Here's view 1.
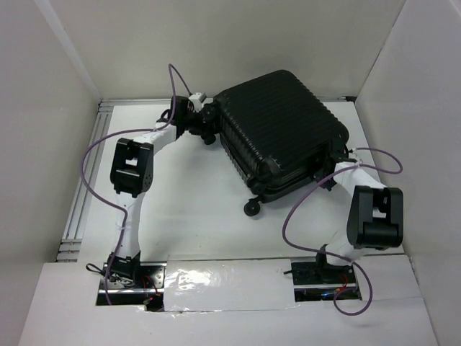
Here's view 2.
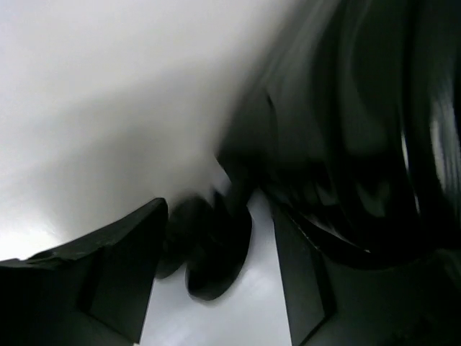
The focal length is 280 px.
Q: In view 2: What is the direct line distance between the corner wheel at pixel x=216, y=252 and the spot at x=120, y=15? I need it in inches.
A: 6.4 inches or so.
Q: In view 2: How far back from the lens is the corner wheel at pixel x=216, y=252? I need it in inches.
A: Looks like 6.9 inches.
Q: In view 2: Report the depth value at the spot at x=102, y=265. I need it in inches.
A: The spot at x=102, y=265 sits about 3.0 inches away.
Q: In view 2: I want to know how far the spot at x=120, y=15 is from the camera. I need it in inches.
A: Roughly 7.0 inches.
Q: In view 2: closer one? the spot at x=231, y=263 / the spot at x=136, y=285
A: That would be the spot at x=136, y=285.
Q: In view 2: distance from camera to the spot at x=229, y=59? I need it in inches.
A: I'd estimate 8.2 inches.
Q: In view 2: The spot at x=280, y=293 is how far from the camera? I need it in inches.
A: Somewhere near 8.6 inches.
